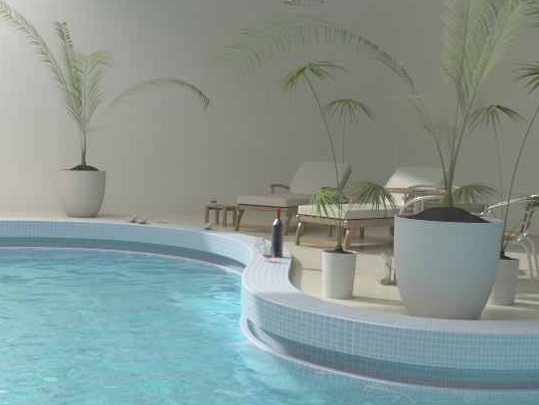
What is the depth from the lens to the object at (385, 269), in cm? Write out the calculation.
Edge pixels: (385, 253), (385, 285)
True span across the view ≈ 25.2 cm
Span in pixels = 285 - 253 = 32 px
Focal length ≈ 880 px
Distance = focal length · true span / span in pixels = 880 · 25.2 / 32 = 693.0 cm
